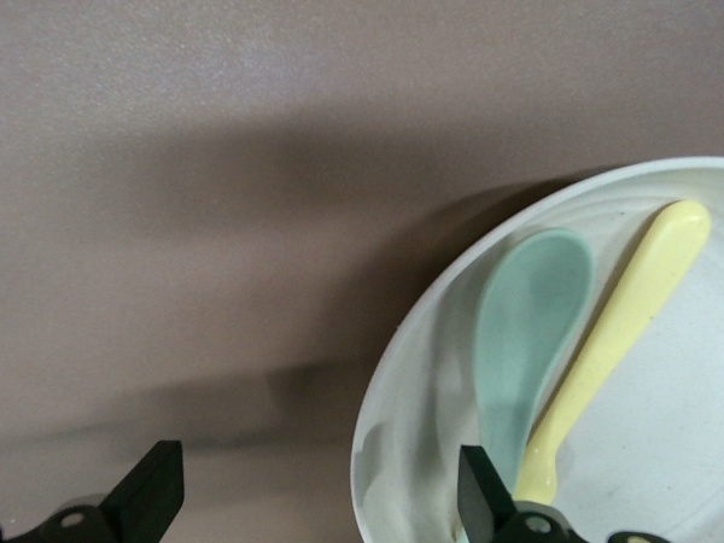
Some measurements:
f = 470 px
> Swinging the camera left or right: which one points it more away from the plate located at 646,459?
Left.
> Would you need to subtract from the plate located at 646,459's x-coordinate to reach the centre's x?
Yes.
